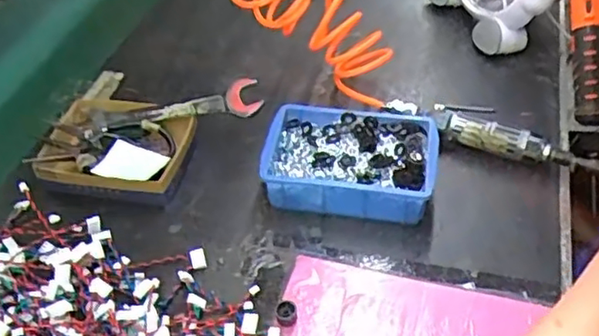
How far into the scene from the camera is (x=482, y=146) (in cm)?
77.2

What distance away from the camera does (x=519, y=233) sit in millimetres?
704

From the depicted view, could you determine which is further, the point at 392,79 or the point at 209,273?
the point at 392,79

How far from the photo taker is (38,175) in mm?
690

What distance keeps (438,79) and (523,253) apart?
297mm

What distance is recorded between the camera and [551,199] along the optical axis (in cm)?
73.1

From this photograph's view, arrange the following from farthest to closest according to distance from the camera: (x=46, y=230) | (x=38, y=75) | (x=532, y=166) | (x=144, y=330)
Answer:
(x=38, y=75), (x=532, y=166), (x=46, y=230), (x=144, y=330)

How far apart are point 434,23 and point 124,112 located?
513mm

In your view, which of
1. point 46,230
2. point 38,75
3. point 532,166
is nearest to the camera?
point 46,230

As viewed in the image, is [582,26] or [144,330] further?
[582,26]

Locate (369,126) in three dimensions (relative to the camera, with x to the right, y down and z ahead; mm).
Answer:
(85, -50, 746)

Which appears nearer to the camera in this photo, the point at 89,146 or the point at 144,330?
the point at 144,330

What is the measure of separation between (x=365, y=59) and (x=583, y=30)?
0.288m

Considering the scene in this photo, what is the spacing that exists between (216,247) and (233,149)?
0.465ft

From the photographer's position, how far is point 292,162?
0.735 metres

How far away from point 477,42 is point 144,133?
510 millimetres

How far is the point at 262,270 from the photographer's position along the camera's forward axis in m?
0.670

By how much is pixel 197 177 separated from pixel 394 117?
0.829ft

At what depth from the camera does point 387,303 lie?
632 mm

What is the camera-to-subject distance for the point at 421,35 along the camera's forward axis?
969 mm

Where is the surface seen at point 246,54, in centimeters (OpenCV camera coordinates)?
(-7.6, -16.3, 87.5)

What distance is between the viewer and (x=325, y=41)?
80.8 centimetres

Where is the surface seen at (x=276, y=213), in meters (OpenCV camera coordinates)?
(-0.027, 0.054, 0.718)
